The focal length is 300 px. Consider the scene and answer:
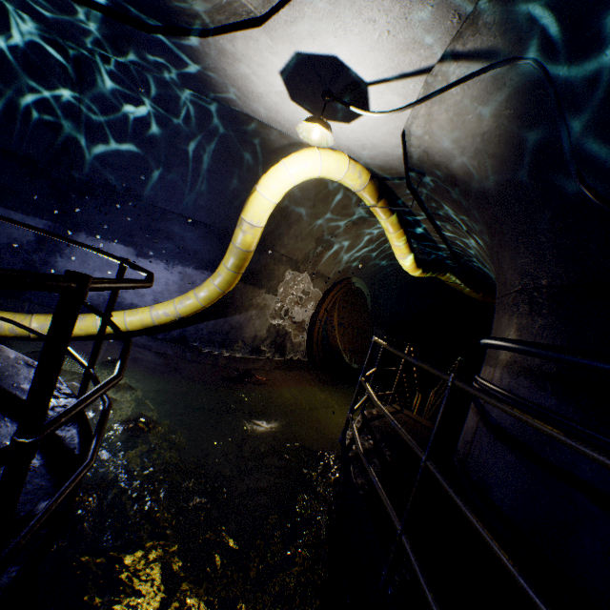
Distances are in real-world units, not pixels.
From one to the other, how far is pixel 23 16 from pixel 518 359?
741 centimetres

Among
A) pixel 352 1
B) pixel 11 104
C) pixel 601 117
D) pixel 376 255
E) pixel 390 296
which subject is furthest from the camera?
pixel 390 296

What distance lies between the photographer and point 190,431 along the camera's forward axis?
14.9 feet

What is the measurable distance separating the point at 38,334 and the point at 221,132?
399 centimetres

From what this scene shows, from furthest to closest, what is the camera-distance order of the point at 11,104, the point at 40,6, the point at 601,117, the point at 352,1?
the point at 11,104, the point at 40,6, the point at 352,1, the point at 601,117

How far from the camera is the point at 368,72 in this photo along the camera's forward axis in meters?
3.05

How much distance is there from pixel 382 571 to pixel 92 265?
6.64m

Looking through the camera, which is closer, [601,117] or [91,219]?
[601,117]

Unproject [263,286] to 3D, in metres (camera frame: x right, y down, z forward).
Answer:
(-0.94, -0.42, 6.92)

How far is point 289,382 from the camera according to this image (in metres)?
7.74

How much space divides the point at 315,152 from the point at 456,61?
6.90 feet

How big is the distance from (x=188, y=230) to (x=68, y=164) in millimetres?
2338

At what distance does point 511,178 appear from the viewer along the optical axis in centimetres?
309

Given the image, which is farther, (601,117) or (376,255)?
(376,255)

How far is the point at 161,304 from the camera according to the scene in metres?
5.75

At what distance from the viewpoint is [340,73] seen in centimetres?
318

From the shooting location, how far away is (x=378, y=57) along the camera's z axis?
2.83 m

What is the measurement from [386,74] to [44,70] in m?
5.26

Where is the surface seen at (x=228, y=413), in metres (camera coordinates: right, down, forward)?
(-1.37, 1.94, 5.46)

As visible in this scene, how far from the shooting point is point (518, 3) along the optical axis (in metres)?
2.10

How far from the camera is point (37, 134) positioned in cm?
528

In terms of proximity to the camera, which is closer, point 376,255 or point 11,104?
point 11,104

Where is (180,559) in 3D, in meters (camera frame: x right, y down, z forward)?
(-1.04, 2.13, 2.54)
